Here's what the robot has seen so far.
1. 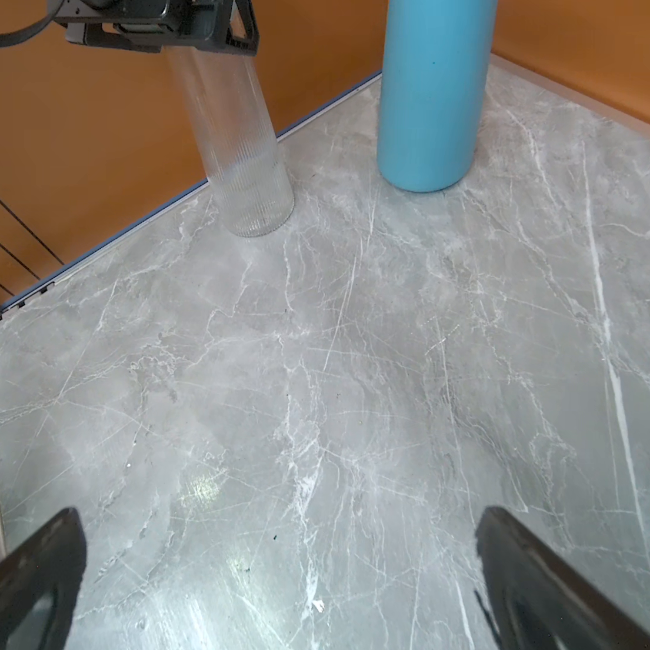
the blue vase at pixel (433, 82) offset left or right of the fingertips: 0.13 m right
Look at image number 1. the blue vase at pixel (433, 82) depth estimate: 0.33 m
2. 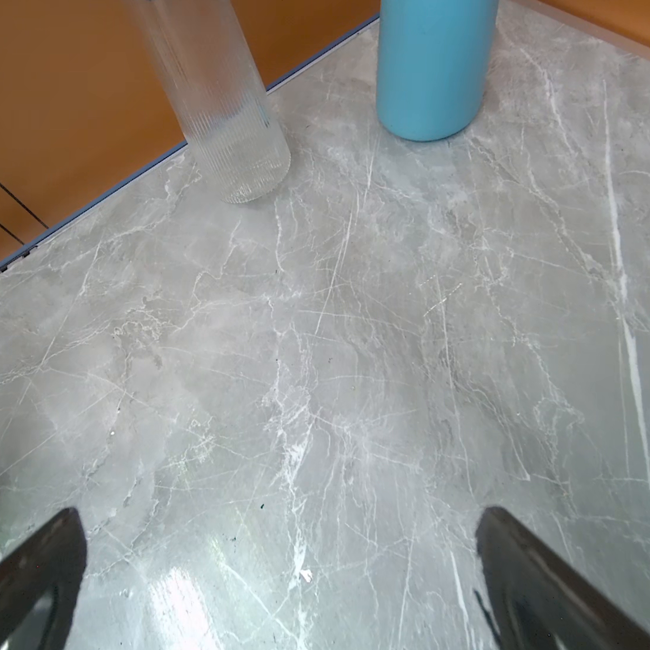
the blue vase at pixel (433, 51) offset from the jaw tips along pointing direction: 0.30 m
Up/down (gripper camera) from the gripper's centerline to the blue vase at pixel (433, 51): up
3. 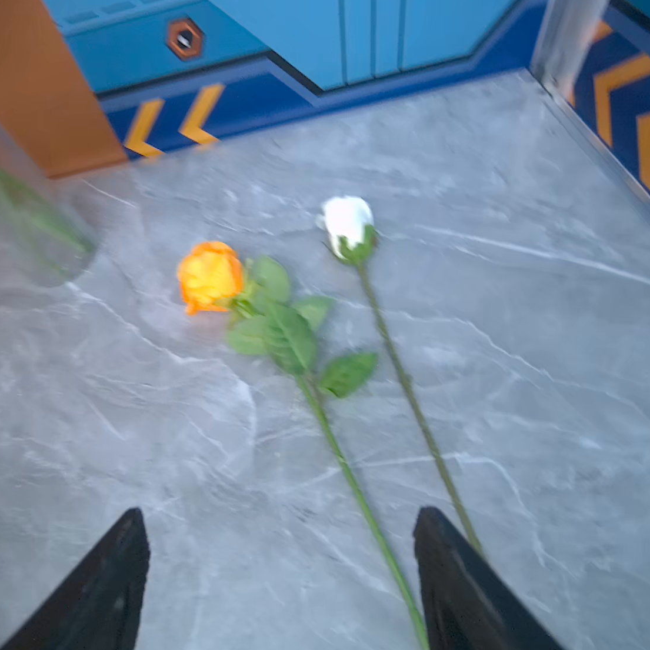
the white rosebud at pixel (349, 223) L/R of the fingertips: right
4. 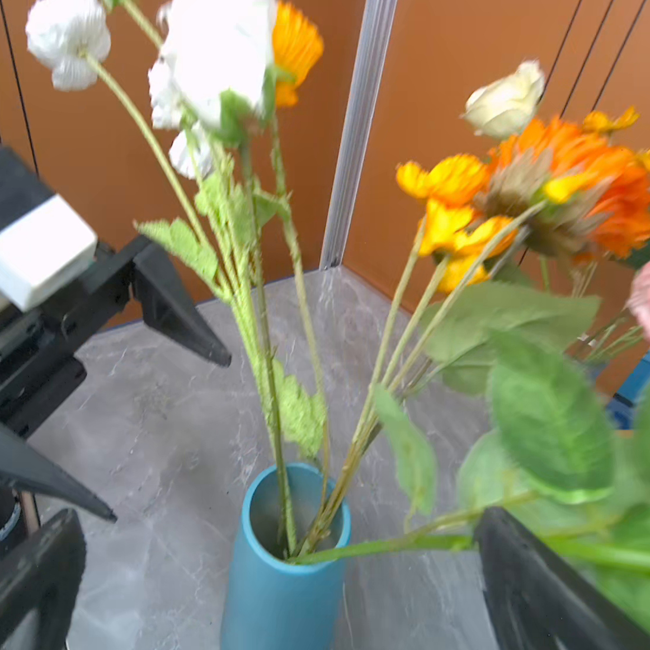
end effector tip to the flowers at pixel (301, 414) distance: 0.16 m
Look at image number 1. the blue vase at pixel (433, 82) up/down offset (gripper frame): 0.09 m up
